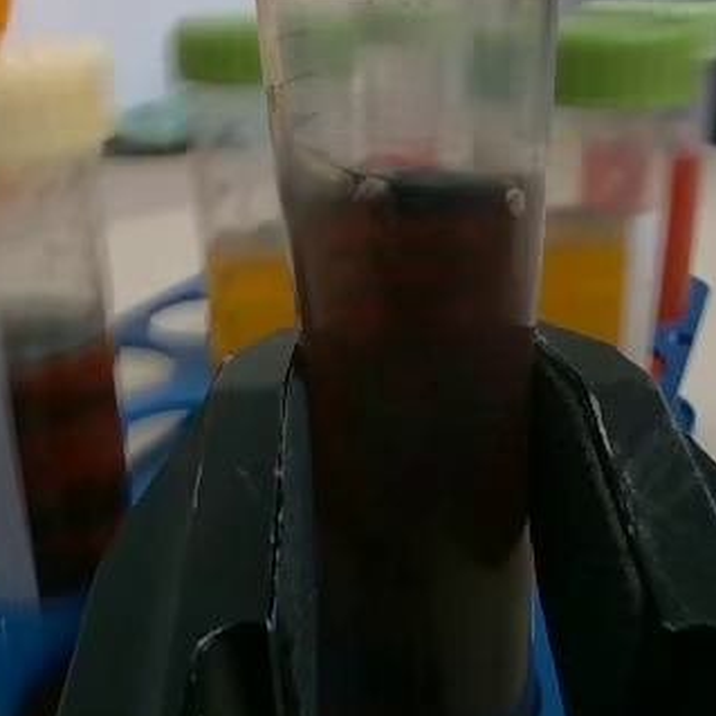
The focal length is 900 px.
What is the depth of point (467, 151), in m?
0.075
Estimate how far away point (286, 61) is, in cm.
7.8
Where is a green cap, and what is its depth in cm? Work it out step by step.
Pixel: (218, 48)
Edge pixels: (217, 19), (217, 84)
Span in the image = 84 - 19 = 65 px
Real span: about 1.2 cm
Depth = focal length * real span / span in the image = 900 * 1.2 / 65 = 16.6 cm
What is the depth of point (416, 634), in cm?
8.7
